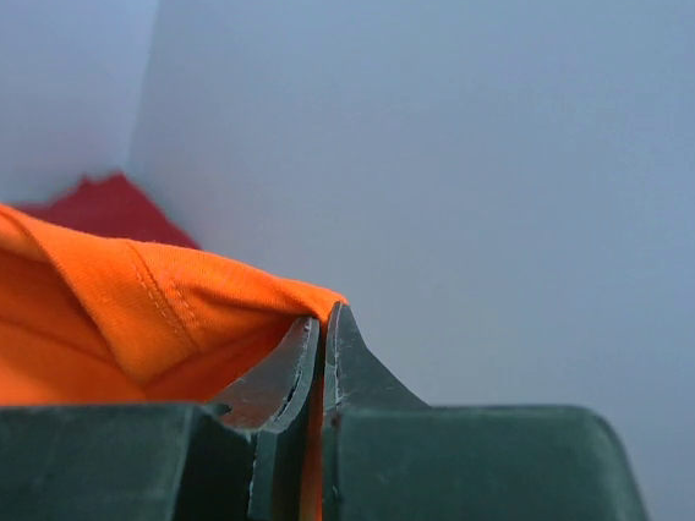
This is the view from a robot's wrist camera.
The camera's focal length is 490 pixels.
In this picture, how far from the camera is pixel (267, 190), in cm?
78.8
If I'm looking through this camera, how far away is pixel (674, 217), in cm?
51.7
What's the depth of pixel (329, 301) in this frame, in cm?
14.1
